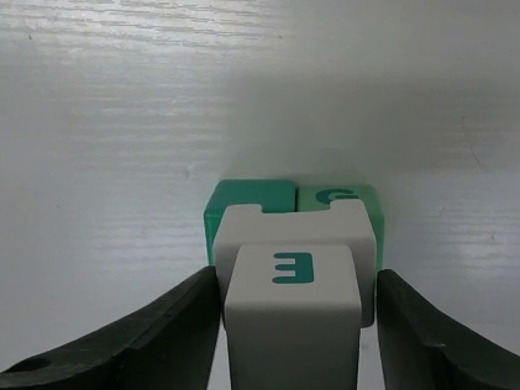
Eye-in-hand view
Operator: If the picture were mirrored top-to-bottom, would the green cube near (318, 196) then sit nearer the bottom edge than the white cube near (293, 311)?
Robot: yes
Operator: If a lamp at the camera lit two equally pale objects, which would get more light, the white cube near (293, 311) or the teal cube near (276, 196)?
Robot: the white cube
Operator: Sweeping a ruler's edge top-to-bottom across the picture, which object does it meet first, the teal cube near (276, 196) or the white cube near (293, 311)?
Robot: the teal cube
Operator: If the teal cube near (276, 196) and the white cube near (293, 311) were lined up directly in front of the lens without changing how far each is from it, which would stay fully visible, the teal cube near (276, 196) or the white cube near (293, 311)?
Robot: the white cube
